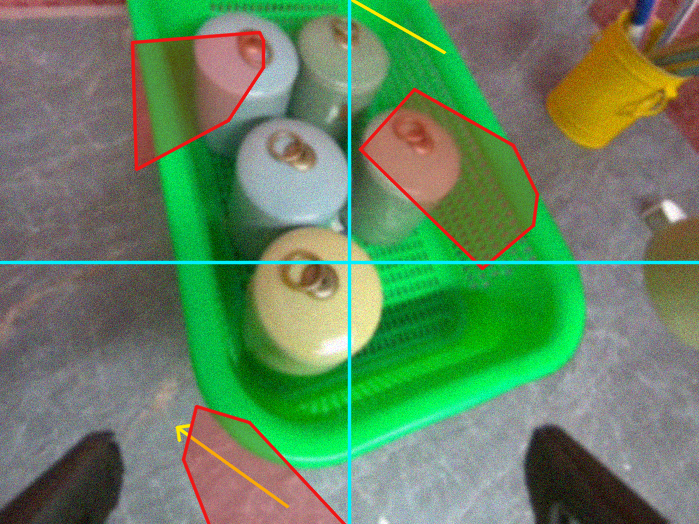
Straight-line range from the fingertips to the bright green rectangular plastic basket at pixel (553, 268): 267mm.
